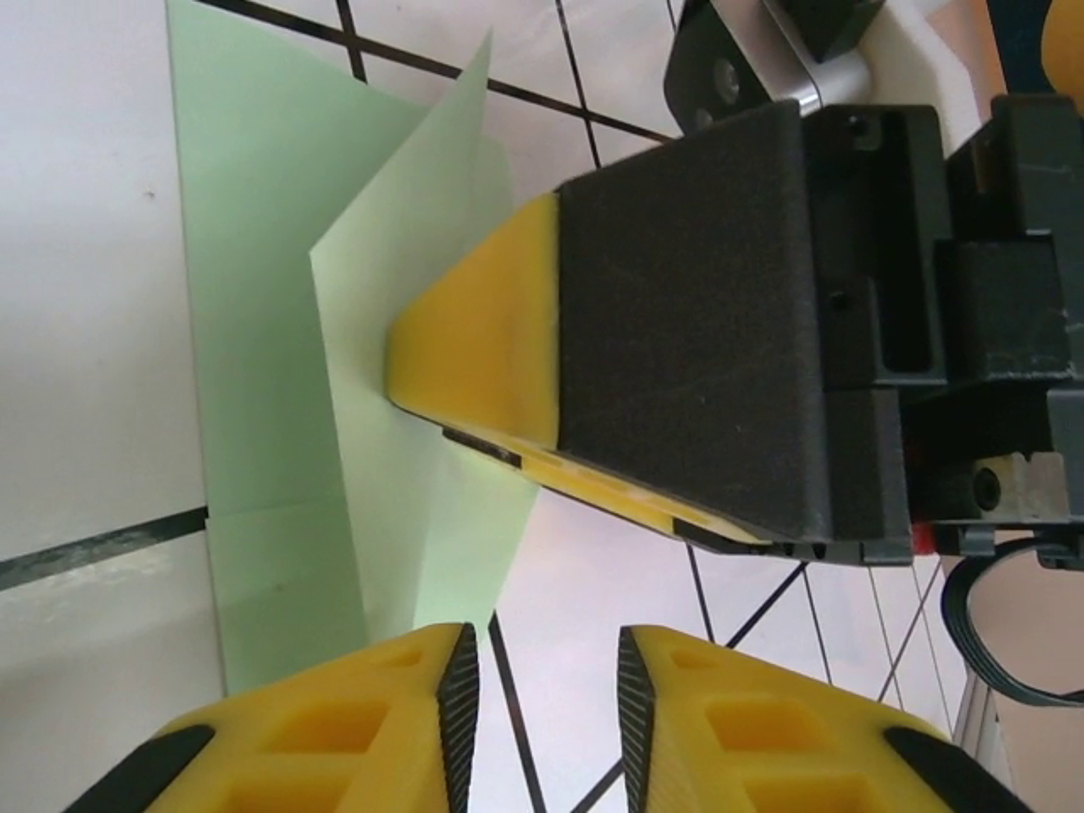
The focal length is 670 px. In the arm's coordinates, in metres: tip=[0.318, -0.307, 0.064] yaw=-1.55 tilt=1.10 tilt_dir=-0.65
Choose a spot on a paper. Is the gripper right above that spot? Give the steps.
Paper: at (326, 568)
Where the gripper would land: (325, 646)
Offset right in the image: about -0.002 m
Offset up in the image: about 0.014 m
Image right, in the arm's axes = (cos(yaw), sin(yaw)) = (cos(-1.55), sin(-1.55)) = (0.021, -1.000)
Image up, in the arm's axes = (-sin(yaw), cos(yaw)) = (1.000, 0.021)
Move = offset right * image right + offset up * image up = -0.002 * (0.021, -1.000) + 0.014 * (1.000, 0.021) = (0.014, 0.002) m
New position = tip + move = (0.318, -0.307) + (0.014, 0.002) = (0.332, -0.305) m
Length of the move = sqrt(0.014^2 + 0.002^2) = 0.014 m
Lined up (within 0.02 m)? 0.014 < 0.02, so yes
